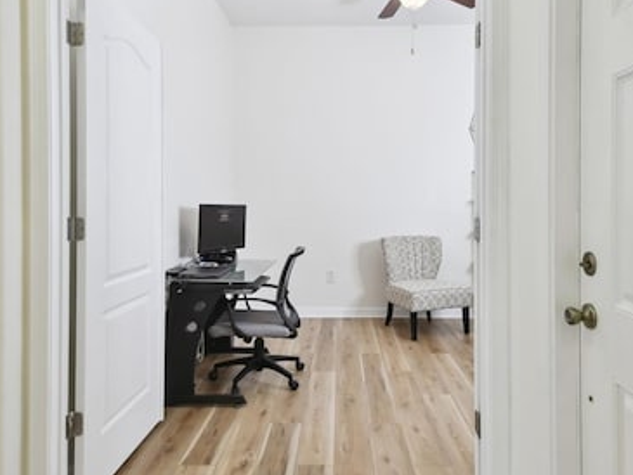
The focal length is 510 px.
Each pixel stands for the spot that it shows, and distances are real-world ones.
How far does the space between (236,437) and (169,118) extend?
6.50 ft

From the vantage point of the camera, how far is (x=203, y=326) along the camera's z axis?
3.12m

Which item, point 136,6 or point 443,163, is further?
point 443,163

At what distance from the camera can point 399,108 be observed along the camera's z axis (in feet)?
17.0

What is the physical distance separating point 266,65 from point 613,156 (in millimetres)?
4528

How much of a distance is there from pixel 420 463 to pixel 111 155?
193cm

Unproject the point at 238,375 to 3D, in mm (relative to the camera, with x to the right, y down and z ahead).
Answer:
(-488, 865, 3300)

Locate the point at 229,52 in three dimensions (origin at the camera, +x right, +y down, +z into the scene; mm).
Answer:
(-860, -1857, 5024)

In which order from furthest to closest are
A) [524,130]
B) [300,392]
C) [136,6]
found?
[300,392], [136,6], [524,130]

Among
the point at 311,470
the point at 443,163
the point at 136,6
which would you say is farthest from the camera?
the point at 443,163

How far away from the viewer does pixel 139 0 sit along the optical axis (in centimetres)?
284

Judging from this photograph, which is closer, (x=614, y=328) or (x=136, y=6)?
(x=614, y=328)

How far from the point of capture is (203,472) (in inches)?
91.8

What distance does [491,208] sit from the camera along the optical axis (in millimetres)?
1747

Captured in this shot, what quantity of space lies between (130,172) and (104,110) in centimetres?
33

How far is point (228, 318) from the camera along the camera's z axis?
335cm

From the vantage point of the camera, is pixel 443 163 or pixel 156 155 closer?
pixel 156 155

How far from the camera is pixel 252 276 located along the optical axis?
340cm

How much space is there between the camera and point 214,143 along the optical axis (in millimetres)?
4476

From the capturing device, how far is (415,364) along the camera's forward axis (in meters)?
3.85

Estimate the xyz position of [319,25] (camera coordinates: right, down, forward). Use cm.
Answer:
(4, -219, 510)

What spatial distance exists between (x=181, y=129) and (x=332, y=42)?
7.58ft

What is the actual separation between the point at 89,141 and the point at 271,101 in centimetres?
348
